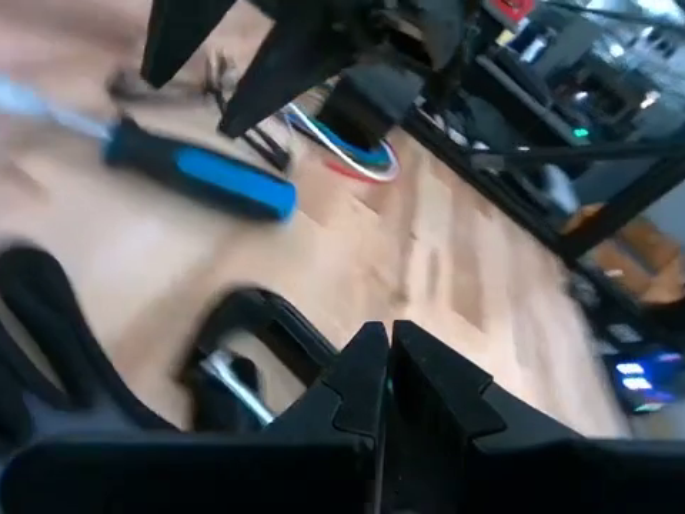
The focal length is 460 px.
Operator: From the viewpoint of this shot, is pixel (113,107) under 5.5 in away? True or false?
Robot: false
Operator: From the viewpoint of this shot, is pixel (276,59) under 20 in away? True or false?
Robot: true
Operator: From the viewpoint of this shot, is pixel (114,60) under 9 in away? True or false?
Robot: false
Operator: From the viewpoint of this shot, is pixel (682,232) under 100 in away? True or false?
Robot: true
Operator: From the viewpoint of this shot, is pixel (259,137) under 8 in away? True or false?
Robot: false
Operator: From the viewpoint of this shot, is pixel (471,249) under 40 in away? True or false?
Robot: true
